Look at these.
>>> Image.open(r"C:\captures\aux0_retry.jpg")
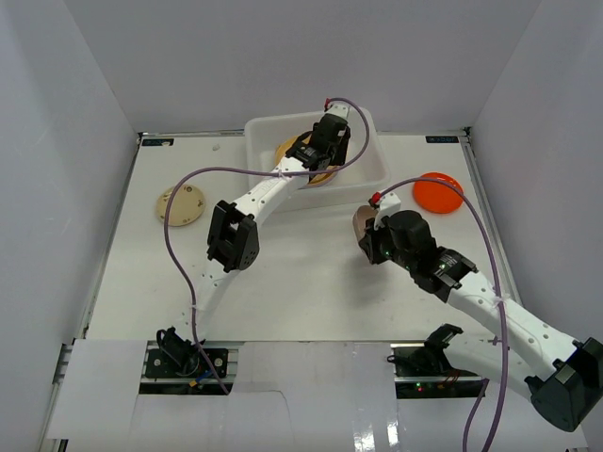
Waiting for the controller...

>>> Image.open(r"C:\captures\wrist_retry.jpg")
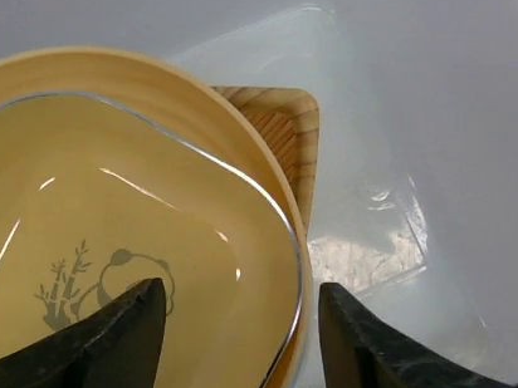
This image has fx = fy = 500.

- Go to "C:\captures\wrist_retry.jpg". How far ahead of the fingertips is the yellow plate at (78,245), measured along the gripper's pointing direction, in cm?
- 5 cm.
